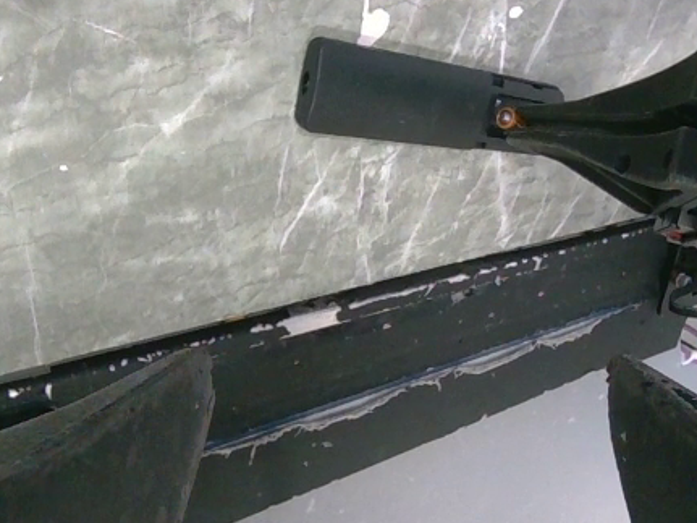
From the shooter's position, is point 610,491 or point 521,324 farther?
point 610,491

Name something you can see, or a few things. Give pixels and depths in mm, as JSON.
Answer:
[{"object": "black rail", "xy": [398, 361], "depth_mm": 400}]

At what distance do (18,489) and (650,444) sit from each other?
94 mm

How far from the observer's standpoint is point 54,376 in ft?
0.989

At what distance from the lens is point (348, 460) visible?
40.8 cm

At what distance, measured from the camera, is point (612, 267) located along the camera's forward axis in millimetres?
468

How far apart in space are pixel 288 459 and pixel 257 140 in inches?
7.00

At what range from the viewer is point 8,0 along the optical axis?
0.781 feet

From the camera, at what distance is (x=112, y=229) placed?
0.287m

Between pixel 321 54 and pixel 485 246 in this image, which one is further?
pixel 485 246

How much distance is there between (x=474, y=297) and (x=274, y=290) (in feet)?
0.431

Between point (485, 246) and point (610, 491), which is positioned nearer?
point (485, 246)

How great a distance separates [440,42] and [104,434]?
0.862ft

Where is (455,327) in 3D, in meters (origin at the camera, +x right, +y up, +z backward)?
(0.065, -0.040, -0.413)

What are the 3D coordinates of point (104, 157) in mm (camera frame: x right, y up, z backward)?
(-89, 38, -273)

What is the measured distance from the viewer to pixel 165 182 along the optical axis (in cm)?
28.9

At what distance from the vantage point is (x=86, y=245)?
0.933 feet

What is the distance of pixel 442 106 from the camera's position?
1.067 ft
